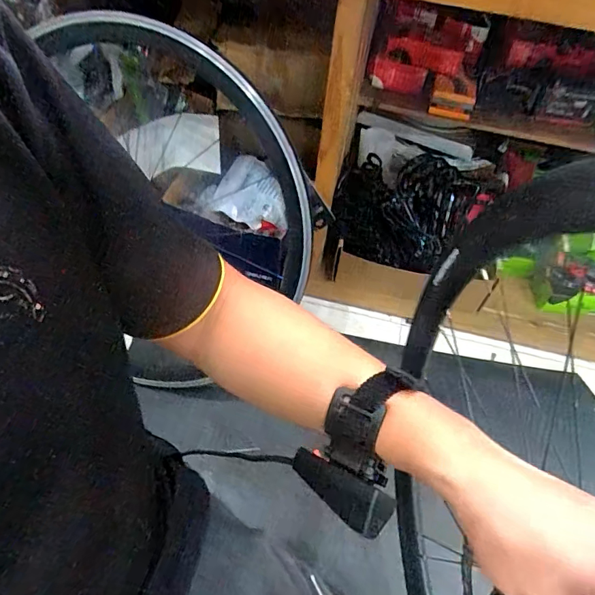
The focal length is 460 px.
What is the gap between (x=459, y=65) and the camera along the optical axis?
33.20 inches

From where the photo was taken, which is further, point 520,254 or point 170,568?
point 520,254

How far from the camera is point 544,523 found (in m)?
0.228

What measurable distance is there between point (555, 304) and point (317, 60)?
676 mm

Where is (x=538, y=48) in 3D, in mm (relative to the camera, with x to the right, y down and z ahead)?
(418, -431, 789)

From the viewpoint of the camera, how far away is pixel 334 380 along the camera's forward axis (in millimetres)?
304

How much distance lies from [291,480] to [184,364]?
0.290 metres

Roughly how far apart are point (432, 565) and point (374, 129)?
2.703ft

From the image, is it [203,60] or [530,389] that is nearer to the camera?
[203,60]

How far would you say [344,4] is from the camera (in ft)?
1.860

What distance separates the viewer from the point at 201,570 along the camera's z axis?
1.532ft

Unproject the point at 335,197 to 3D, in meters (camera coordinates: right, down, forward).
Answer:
(0.073, -0.193, 0.876)

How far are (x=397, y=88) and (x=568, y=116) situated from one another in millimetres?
330

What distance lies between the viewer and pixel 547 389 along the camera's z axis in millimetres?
1014

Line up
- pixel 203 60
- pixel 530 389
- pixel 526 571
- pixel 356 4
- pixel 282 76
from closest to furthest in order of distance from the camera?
pixel 526 571 < pixel 356 4 < pixel 203 60 < pixel 282 76 < pixel 530 389

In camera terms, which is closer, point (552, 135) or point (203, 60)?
point (203, 60)

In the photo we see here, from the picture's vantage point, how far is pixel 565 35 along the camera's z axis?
73.6 centimetres

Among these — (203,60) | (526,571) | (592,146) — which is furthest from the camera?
(592,146)

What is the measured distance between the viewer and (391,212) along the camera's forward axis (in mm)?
875

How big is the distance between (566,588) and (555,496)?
0.135ft

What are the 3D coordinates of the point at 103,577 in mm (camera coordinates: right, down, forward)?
(-162, 235, 381)

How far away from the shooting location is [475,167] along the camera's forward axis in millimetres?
1038

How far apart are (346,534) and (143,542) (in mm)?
463
